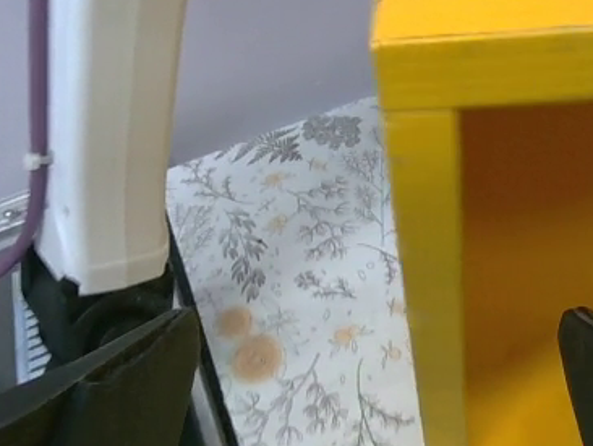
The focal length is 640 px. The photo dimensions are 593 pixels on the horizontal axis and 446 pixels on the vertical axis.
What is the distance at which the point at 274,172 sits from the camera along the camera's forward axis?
61.4cm

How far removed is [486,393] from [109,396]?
0.493 feet

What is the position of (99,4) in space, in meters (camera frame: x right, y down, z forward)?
(-0.080, -0.090, 0.276)

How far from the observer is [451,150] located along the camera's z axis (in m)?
0.104

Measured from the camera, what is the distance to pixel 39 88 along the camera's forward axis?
0.992 ft

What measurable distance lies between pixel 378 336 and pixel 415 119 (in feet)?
1.239

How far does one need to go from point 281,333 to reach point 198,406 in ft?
0.258

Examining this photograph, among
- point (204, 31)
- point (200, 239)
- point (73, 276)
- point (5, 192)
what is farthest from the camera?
point (5, 192)

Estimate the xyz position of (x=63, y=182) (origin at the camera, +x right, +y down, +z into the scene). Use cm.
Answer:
(-10.9, -1.9, 31.7)

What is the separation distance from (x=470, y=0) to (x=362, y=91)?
0.637 meters

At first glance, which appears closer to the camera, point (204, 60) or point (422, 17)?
point (422, 17)

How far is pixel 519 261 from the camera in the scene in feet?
0.800

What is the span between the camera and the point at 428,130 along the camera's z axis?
102 millimetres

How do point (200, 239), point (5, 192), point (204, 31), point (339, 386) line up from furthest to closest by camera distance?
point (5, 192)
point (204, 31)
point (200, 239)
point (339, 386)

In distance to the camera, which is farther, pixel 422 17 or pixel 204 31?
pixel 204 31

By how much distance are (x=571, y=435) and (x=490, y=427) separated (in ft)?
0.088

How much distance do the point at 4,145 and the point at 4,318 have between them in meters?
0.175

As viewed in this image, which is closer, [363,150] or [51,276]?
[51,276]

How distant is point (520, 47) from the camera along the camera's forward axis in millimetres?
91

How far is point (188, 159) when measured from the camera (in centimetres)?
71.4

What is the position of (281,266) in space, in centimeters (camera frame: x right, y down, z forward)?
(-1.2, 3.6, 53.1)

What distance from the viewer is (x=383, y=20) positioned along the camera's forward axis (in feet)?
0.322

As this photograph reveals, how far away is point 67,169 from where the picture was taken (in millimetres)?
313
